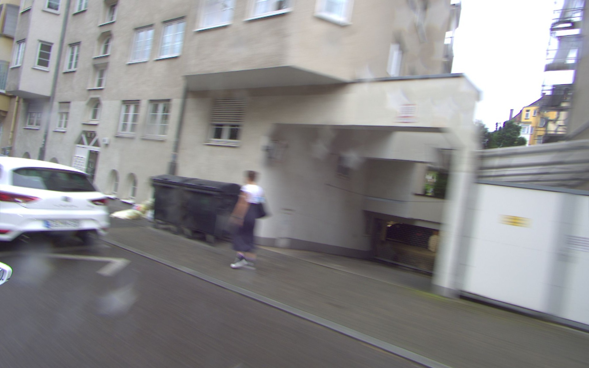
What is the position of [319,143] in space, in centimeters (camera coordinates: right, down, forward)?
(83, -161, 1040)

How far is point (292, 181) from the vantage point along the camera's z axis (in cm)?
921

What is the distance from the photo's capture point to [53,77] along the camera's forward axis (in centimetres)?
1463

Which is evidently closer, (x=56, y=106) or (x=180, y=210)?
(x=180, y=210)

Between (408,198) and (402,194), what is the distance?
0.30 metres

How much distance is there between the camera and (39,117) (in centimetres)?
1695

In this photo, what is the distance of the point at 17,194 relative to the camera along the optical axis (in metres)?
4.56

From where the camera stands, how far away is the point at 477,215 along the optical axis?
209 inches

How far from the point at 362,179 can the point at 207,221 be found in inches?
359

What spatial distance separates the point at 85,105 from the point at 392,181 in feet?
45.9

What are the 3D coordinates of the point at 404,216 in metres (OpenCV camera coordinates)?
(5.01, 1.08, 13.93)

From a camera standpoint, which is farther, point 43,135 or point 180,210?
point 43,135

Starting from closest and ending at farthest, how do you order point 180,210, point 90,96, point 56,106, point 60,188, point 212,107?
point 60,188 → point 180,210 → point 212,107 → point 90,96 → point 56,106

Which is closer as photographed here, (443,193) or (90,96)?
(90,96)

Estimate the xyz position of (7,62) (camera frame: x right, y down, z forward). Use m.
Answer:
(-16.84, -7.30, 17.71)

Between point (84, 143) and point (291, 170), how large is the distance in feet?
33.5

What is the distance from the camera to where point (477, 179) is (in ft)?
19.6

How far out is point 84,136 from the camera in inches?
508

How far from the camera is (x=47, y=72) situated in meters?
14.6

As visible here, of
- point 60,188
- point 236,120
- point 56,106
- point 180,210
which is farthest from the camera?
point 56,106

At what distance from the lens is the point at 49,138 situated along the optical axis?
14.5 metres

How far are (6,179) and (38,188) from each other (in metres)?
0.48

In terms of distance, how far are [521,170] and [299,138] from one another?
6045 millimetres
